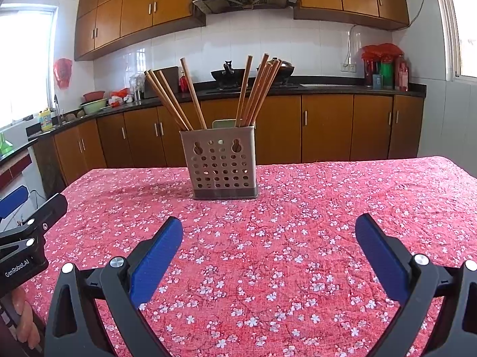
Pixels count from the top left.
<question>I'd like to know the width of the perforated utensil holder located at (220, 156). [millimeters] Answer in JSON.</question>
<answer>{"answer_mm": 126}</answer>
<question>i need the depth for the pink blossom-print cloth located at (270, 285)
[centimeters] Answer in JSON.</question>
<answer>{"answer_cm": 21.0}</answer>
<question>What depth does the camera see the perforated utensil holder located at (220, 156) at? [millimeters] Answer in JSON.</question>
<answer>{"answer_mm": 360}</answer>
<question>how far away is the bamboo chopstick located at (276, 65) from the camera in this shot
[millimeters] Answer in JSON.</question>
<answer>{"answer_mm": 273}</answer>
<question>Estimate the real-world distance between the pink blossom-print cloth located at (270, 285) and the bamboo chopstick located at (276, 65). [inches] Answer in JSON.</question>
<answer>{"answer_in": 11.3}</answer>
